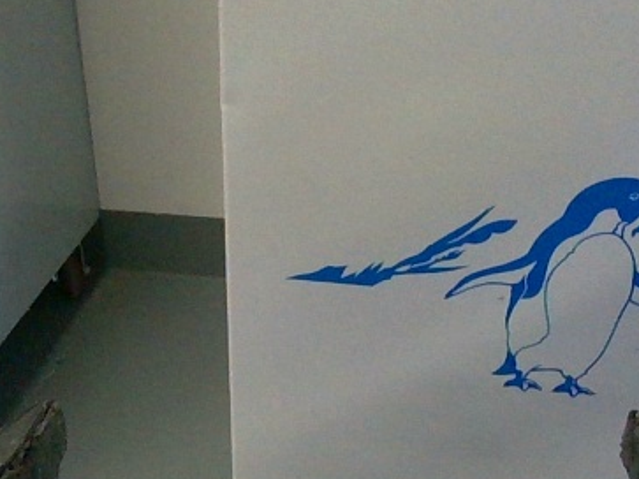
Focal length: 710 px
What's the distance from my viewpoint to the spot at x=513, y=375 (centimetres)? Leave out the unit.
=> 39.0
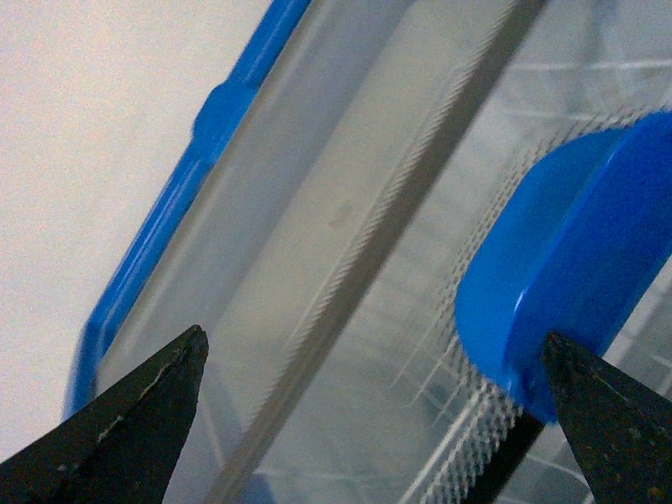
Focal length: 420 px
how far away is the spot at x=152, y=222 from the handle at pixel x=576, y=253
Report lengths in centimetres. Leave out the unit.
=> 32.5
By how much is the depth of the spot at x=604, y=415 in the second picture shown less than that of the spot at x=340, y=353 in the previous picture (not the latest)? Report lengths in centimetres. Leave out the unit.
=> 32.2
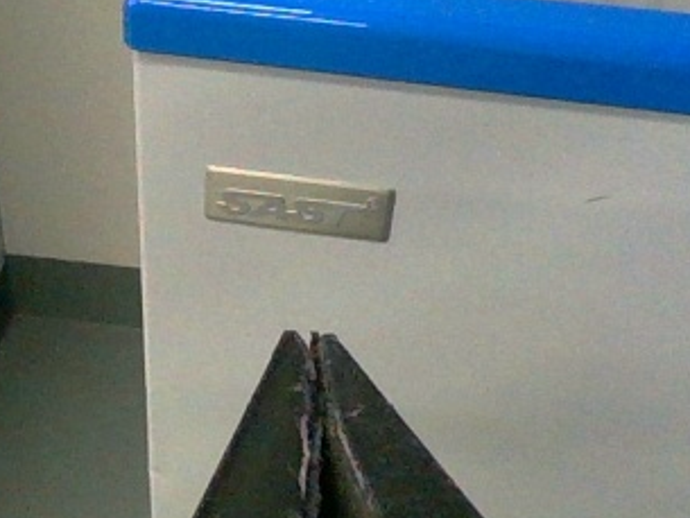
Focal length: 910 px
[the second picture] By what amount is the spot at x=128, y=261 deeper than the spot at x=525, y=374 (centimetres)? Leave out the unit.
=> 25.5
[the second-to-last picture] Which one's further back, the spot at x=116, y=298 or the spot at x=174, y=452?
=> spot at x=116, y=298
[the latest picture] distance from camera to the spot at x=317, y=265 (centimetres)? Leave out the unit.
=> 35.0
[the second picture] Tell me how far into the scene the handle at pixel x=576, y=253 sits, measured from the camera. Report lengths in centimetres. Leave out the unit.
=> 9.4
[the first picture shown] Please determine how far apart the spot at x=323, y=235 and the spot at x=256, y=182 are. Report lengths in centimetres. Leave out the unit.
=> 4.4
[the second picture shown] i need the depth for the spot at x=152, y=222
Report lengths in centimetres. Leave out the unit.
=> 34.5
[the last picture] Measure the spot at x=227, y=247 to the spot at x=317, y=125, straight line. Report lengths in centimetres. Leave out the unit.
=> 6.6
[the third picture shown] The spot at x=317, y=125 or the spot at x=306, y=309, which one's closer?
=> spot at x=317, y=125
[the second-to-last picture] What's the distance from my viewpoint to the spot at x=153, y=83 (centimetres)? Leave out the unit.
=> 34.5
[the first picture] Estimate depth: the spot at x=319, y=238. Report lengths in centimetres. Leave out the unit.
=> 36.9
